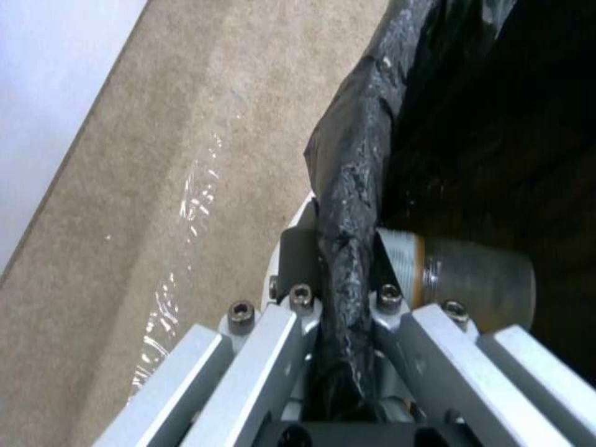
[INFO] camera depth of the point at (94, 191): 0.462 meters
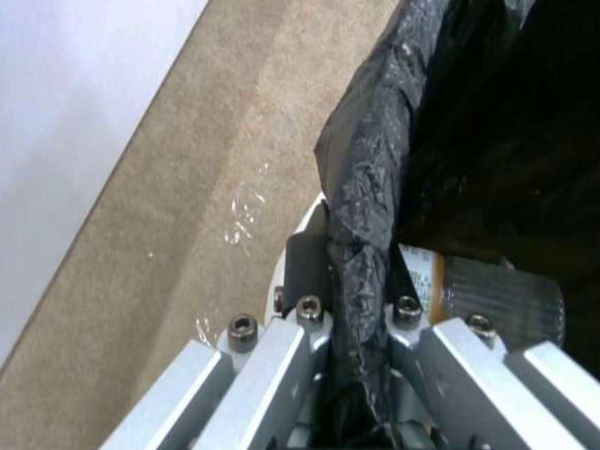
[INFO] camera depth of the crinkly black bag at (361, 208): 0.108 meters
